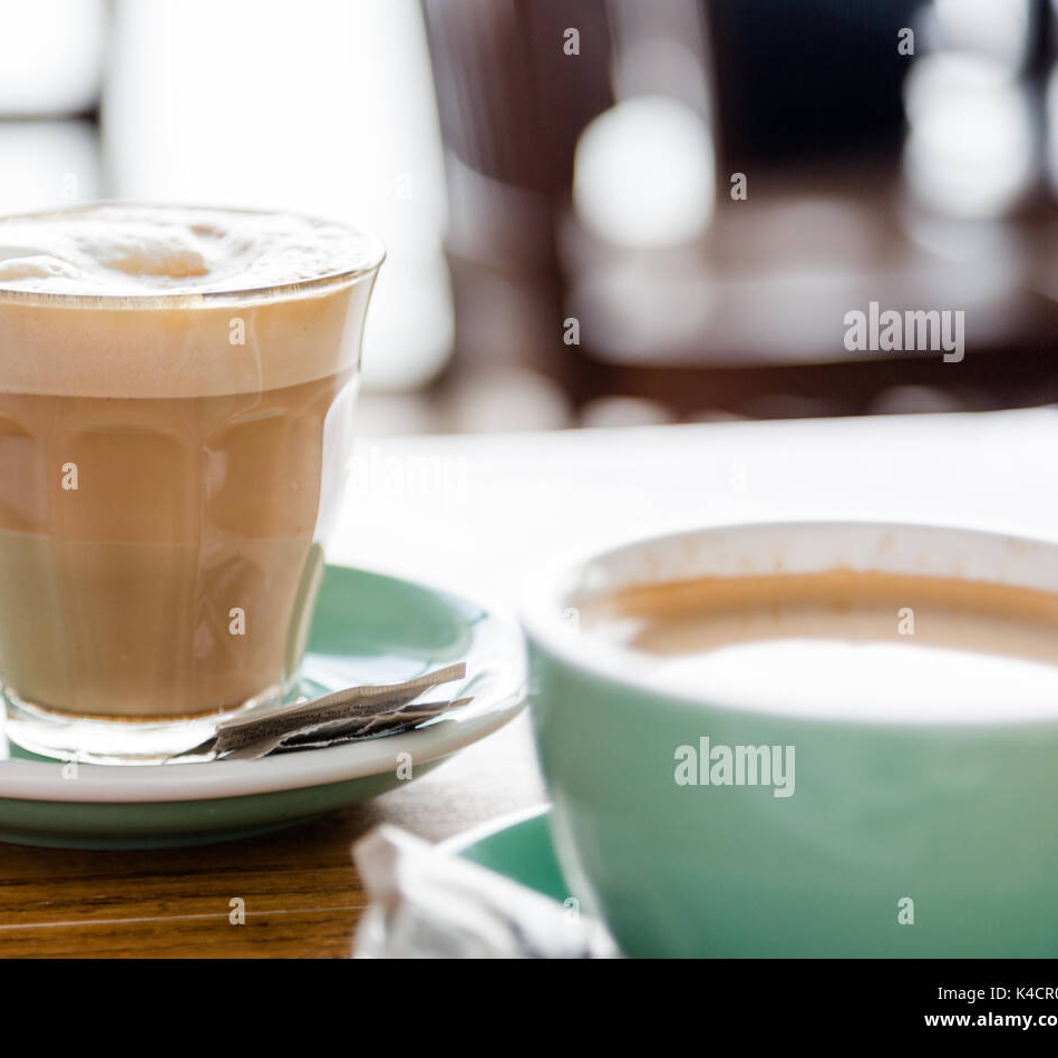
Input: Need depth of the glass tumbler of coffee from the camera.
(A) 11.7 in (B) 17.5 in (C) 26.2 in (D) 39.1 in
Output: B
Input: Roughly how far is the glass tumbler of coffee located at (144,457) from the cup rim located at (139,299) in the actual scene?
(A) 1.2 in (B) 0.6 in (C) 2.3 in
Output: A
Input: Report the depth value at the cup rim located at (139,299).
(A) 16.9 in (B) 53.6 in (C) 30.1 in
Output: A
